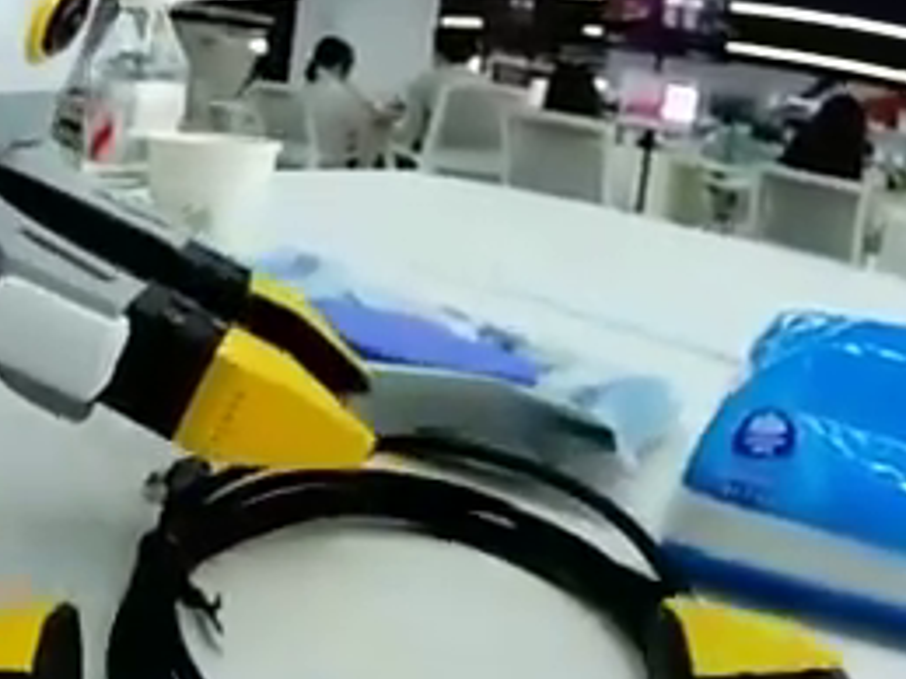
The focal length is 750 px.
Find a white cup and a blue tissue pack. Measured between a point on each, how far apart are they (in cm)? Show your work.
White cup: at (208, 176), depth ~ 36.1 cm
Blue tissue pack: at (879, 481), depth ~ 15.2 cm
Difference across the image ~ 23.1 cm
Depth difference = 36.1 - 15.2 = 20.9 cm
Distance = sqrt(difference across the image**2 + depth difference**2) = sqrt(23.1**2 + 20.9**2) = 31.2 cm
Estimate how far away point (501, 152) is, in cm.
277.8
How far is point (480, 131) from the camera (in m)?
2.974
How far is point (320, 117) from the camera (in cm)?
365.8
